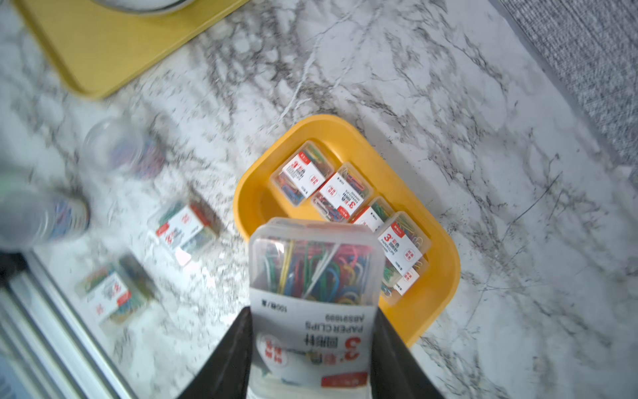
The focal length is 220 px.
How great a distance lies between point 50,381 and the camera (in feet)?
0.88

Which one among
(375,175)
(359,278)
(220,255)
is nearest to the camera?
(359,278)

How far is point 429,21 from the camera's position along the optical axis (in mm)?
336

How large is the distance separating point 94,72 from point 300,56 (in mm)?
273

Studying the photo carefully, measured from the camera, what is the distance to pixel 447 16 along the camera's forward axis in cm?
33.8

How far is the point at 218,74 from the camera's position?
1.010 ft

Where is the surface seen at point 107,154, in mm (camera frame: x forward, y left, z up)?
(241, 220, 39)

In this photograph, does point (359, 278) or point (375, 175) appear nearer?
point (359, 278)

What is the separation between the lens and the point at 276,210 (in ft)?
0.97

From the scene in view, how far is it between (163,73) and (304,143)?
0.22 m

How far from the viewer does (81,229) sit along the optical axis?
27.6 centimetres

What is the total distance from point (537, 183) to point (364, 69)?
0.30 m

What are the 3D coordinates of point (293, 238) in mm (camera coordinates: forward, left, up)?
(79, 6, -15)

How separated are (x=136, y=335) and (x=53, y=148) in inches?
9.70

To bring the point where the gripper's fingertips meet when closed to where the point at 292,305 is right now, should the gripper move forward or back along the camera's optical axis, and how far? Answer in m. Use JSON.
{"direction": "back", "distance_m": 0.017}

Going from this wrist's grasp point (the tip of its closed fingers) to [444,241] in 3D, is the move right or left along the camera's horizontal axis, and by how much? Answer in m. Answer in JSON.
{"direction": "right", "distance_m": 0.148}

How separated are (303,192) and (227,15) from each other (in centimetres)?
26.0

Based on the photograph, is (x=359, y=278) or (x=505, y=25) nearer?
(x=359, y=278)

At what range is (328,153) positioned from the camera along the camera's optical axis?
0.955 feet

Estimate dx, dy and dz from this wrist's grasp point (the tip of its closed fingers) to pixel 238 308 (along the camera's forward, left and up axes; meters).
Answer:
(0.193, 0.095, -0.087)

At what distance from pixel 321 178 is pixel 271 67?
168 mm

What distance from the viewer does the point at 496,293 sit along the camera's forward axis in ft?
1.02

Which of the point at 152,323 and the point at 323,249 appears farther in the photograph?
the point at 152,323

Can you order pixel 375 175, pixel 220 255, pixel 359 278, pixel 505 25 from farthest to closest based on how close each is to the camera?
pixel 505 25 → pixel 220 255 → pixel 375 175 → pixel 359 278

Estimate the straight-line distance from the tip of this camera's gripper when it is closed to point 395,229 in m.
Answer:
0.18

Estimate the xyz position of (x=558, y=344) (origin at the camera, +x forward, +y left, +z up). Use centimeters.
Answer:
(31.2, -34.6, -19.7)

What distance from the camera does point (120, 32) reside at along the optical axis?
0.980 ft
